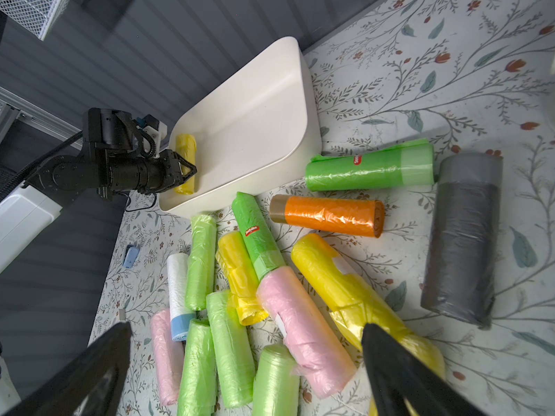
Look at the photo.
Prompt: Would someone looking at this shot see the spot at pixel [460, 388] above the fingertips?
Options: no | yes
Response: no

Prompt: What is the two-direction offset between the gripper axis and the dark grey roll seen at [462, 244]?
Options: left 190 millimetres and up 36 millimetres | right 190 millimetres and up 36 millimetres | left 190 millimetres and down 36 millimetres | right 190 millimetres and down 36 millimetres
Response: right 190 millimetres and down 36 millimetres

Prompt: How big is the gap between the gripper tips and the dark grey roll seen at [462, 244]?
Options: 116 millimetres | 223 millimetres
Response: 223 millimetres

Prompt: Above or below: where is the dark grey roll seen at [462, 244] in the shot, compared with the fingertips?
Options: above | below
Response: above

